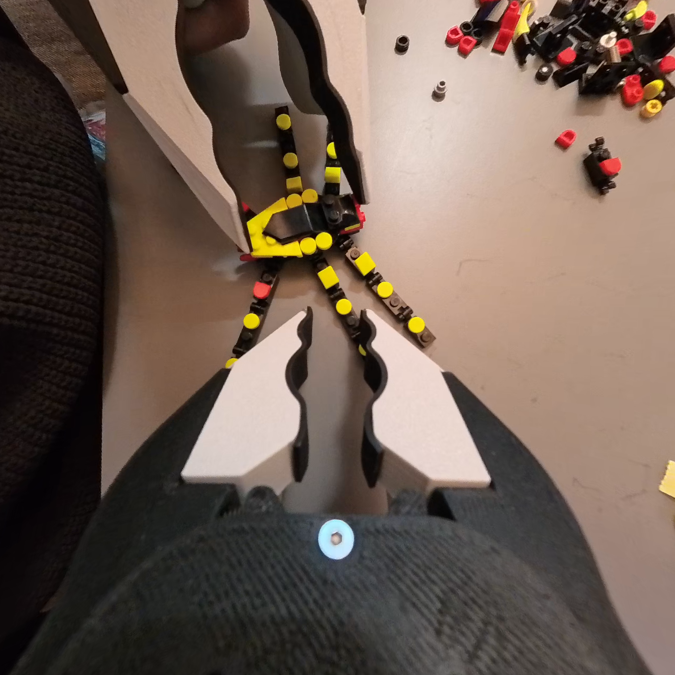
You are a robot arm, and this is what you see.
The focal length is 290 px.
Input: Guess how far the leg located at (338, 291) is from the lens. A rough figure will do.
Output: I'd say 152 mm.
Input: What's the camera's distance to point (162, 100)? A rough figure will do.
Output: It's 97 mm away.
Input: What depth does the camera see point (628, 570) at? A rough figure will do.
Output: 137 mm from the camera.
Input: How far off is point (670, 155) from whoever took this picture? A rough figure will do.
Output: About 158 mm.
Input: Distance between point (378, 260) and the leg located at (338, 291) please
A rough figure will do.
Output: Somewhere around 29 mm.
